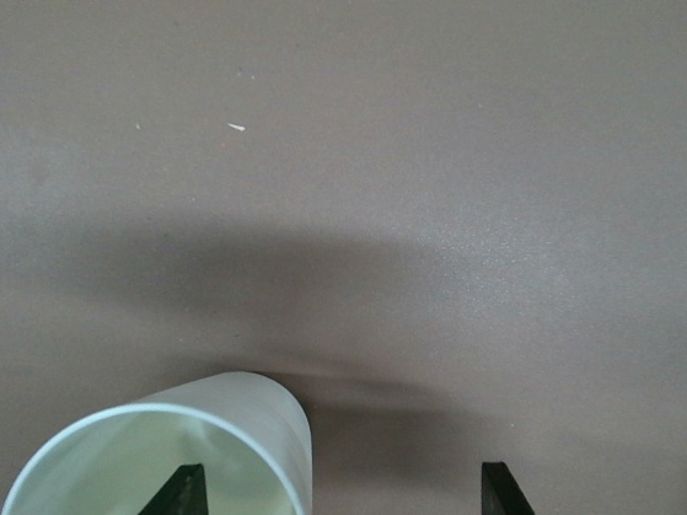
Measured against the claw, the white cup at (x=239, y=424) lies left.
